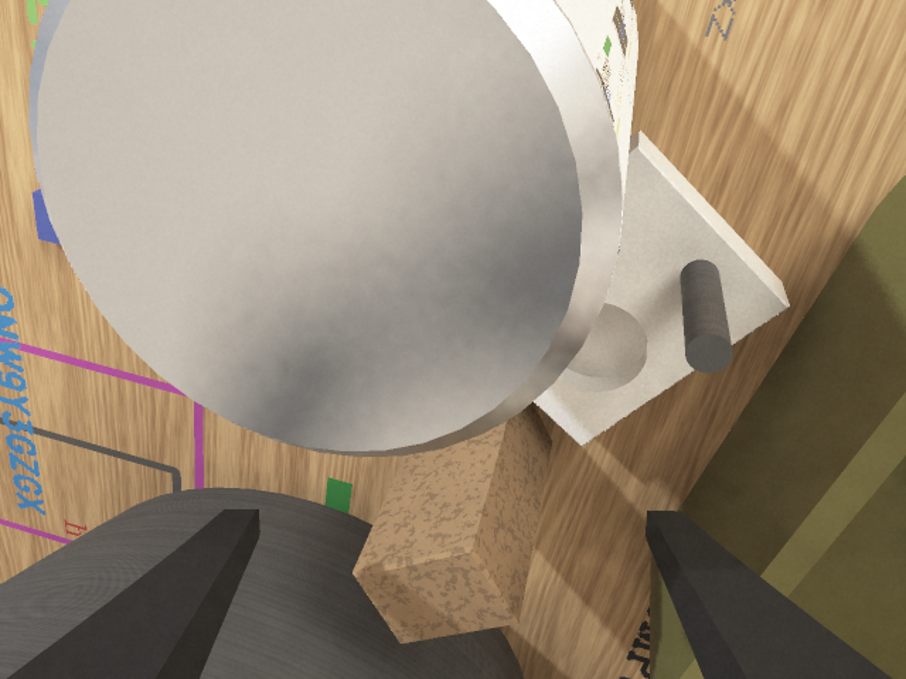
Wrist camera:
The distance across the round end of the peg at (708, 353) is 0.9cm.
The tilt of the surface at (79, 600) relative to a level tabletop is 76°.
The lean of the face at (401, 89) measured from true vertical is 90°.
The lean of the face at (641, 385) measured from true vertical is 89°.
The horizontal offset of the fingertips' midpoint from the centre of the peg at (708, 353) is 5.6cm.
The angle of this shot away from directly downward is 32°.
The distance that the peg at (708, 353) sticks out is 3.6cm.
